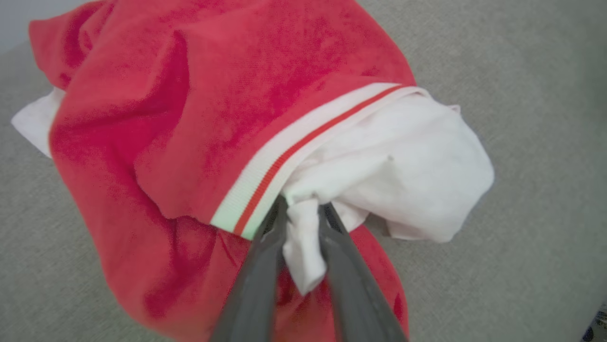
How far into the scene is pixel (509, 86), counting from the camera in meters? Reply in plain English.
Judging by eye, pixel (509, 86) is 0.177 m from the camera.
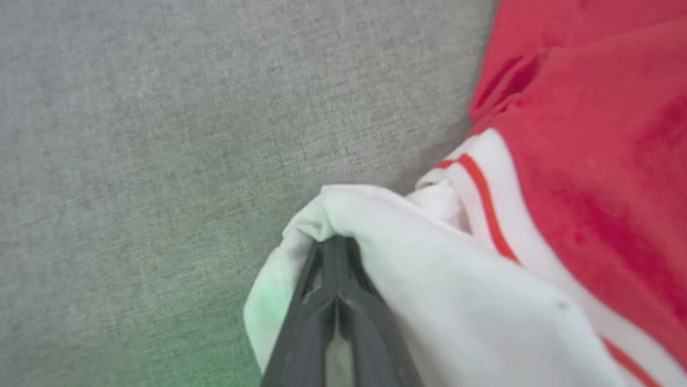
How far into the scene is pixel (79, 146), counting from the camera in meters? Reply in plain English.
Judging by eye, pixel (79, 146) is 0.115 m from the camera.
